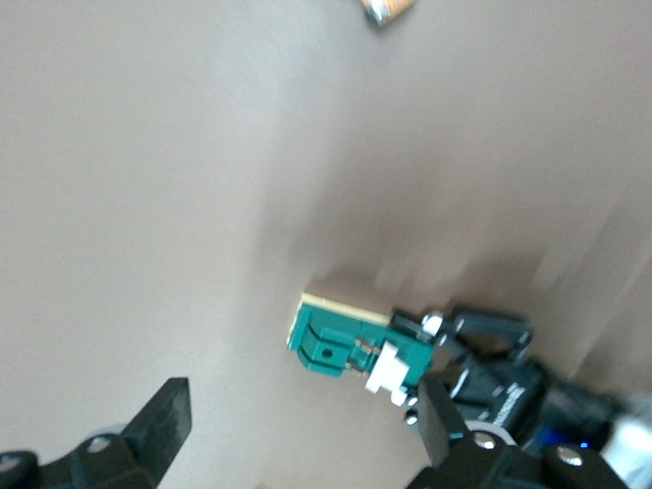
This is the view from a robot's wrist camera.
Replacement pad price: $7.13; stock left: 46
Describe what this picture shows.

A black robotic arm reaches in from the lower right with a teal-green piece with a pale yellow edge at its end, above a plain pale surface, with black gripper jaws along the bottom edge.

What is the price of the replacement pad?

The replacement pad costs $7.13.

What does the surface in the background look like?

It is a plain, smooth, pale greyish surface with soft shadows on it.

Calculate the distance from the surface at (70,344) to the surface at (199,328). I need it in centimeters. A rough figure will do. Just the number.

12

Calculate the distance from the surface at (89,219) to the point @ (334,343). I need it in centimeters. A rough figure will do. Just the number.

22

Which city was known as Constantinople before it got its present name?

Istanbul was formerly known as Constantinople.

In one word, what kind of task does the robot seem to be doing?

Manipulation

